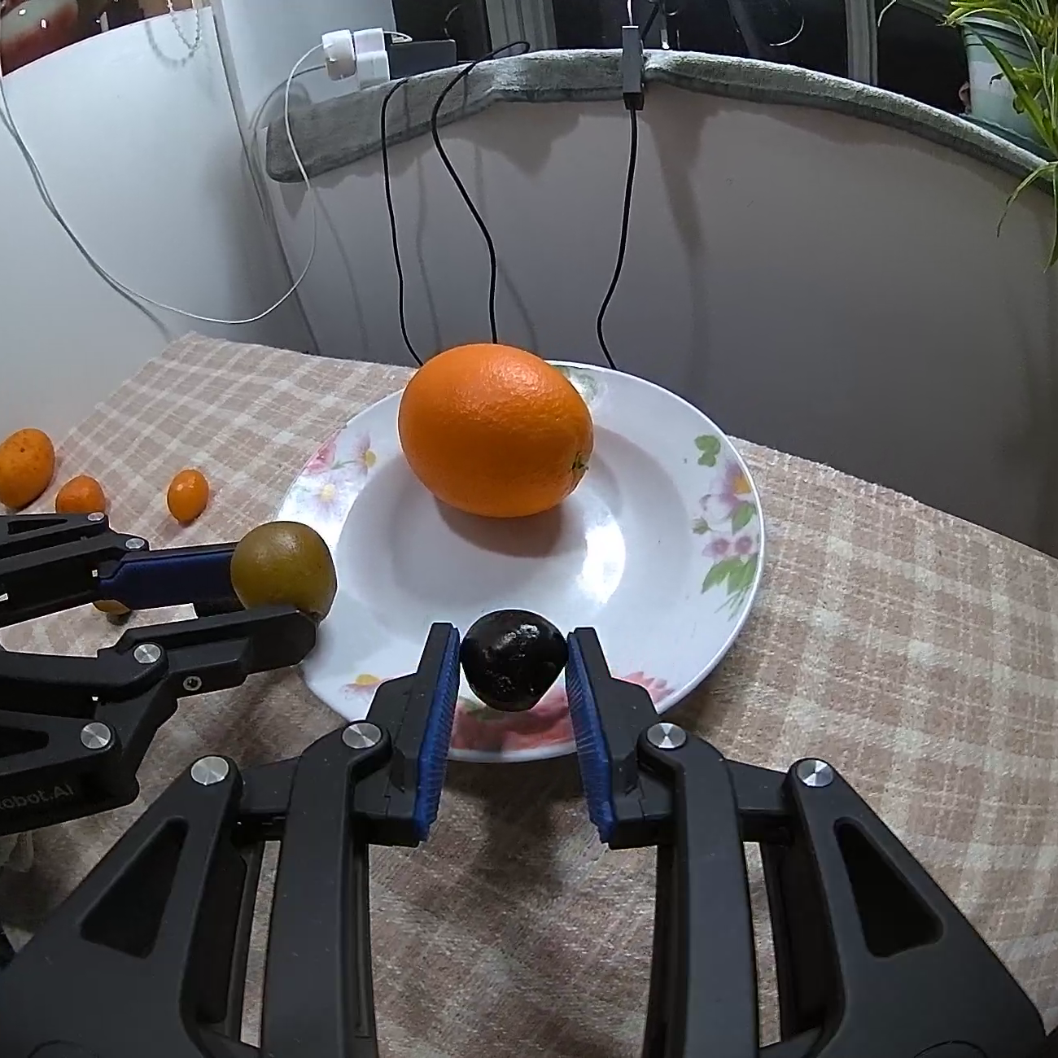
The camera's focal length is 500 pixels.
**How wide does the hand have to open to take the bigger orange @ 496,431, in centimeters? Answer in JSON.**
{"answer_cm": 7.2}

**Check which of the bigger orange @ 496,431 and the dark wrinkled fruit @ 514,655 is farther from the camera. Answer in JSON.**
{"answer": "bigger orange"}

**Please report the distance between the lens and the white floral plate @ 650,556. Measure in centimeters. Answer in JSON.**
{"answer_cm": 17.4}

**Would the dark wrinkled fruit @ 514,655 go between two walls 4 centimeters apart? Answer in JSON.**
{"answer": true}

